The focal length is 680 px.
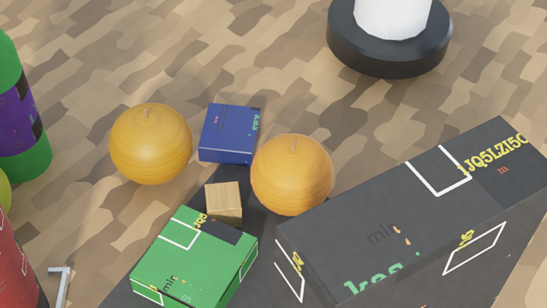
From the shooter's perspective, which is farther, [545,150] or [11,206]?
[545,150]

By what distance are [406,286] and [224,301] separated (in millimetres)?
231

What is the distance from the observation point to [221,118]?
0.68 metres

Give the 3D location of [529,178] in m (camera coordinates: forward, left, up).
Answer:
(0.379, -0.143, -0.014)

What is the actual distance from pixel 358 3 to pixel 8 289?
0.46 metres

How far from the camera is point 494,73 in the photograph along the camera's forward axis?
761mm

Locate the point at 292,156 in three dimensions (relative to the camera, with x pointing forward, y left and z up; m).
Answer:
(0.587, -0.017, -0.002)

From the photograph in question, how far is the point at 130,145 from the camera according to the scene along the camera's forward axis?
23.65 inches

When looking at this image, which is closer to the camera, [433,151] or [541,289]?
[433,151]

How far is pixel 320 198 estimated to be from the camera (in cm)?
59.8

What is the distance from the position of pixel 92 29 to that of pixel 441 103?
1.334ft

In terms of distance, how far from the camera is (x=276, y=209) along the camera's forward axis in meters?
0.60

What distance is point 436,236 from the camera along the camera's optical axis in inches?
13.91

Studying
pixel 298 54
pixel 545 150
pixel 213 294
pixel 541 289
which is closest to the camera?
pixel 213 294

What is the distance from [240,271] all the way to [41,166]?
0.23 m

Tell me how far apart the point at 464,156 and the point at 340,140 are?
1.005 ft

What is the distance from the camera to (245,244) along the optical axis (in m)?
0.58

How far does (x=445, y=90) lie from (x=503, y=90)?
0.211 ft

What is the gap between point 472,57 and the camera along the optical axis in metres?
0.78

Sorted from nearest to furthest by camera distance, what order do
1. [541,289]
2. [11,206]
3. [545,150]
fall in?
[541,289] → [11,206] → [545,150]

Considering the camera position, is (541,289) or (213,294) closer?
(213,294)

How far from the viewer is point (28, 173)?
643mm

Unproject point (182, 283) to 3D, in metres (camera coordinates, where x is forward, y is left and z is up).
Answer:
(0.552, 0.074, -0.105)
